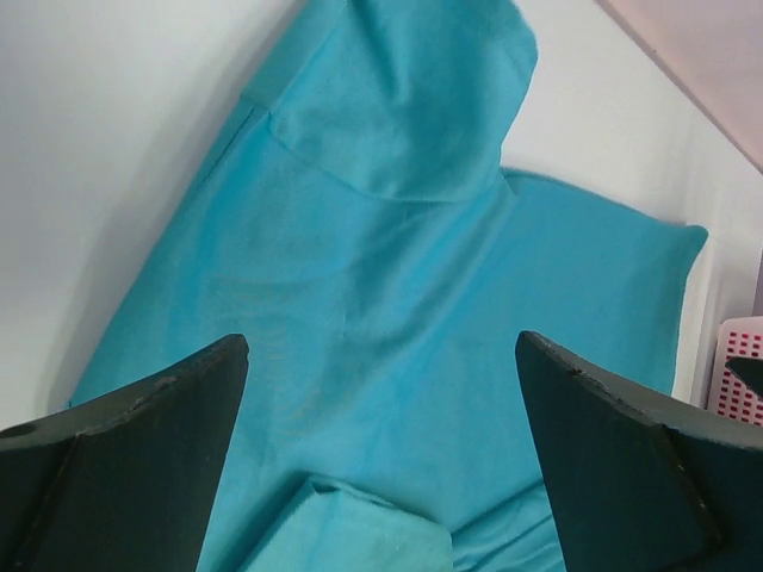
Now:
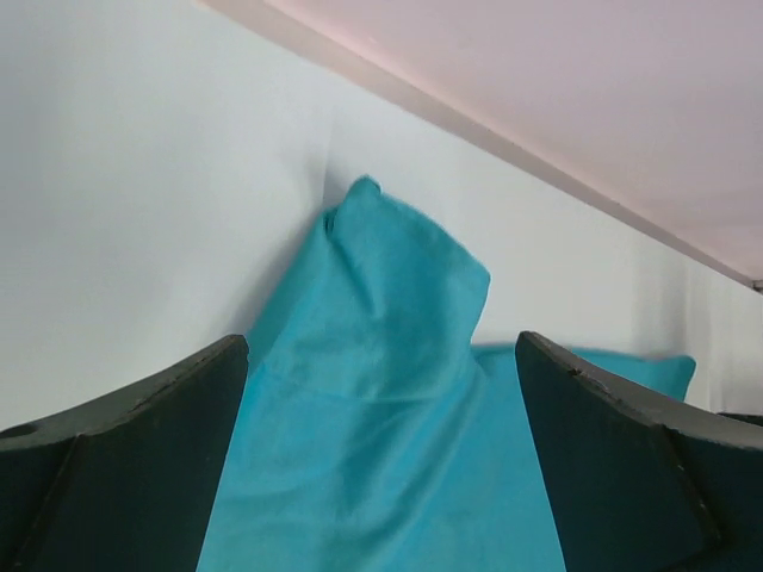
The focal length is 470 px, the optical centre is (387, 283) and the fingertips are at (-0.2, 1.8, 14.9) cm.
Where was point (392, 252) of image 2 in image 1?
[425, 11]
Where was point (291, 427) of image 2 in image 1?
[298, 208]
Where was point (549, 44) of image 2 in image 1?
out of view
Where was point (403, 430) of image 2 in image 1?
[423, 234]
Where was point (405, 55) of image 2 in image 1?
out of view
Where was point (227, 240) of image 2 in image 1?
out of view
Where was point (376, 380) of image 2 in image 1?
[394, 177]
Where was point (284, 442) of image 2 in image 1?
[290, 224]
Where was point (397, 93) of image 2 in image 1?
out of view
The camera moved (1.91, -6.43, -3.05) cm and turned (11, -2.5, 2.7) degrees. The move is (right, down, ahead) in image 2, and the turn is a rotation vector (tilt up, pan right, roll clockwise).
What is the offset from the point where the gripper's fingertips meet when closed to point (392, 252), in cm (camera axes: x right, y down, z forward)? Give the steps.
Match in image 1: (425, 11)
Lens distortion: small
Corrected for the turn = (425, 11) rotated by (-11, 2.5, -2.7) degrees = (432, 118)
Parallax in y = 118 - 252 = -134 px
Pixels from centre = 118 - 283 = -165 px
Depth = (focal length × move down - pixels from centre × move ahead) / parallax = (470 × (-6.43) - (-165) × (-3.05)) / (-134) = (-3022.1 - 503.25) / (-134) = -3525.35 / (-134) = 26.3 cm
Right of the camera = (x - centre x) × depth / focal length = (392 - 387) × 26.3 / 470 = 0.3 cm
Down from the camera = (y - centre y) × depth / focal length = (252 - 283) × 26.3 / 470 = -1.7 cm
Offset = (right, down, depth) - fingertips = (0.3, -1.7, 26.3) - (-0.2, 1.8, 14.9) = (0.5, -3.5, 11.4) cm
Between the fingers? no
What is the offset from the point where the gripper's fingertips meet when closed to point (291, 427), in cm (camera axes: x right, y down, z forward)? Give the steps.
Match in image 1: (298, 208)
Lens distortion: small
Corrected for the turn = (298, 208) rotated by (-11, 2.5, -2.7) degrees = (319, 303)
Parallax in y = 303 - 427 = -124 px
Pixels from centre = 303 - 283 = 20 px
Depth = (focal length × move down - pixels from centre × move ahead) / parallax = (470 × (-6.43) - 20 × (-3.05)) / (-124) = (-3022.1 - (-61)) / (-124) = -2961.1 / (-124) = 23.9 cm
Right of the camera = (x - centre x) × depth / focal length = (291 - 387) × 23.9 / 470 = -4.9 cm
Down from the camera = (y - centre y) × depth / focal length = (427 - 283) × 23.9 / 470 = 7.3 cm
Offset = (right, down, depth) - fingertips = (-4.9, 7.3, 23.9) - (-0.2, 1.8, 14.9) = (-4.7, 5.5, 9.0) cm
Between the fingers? no
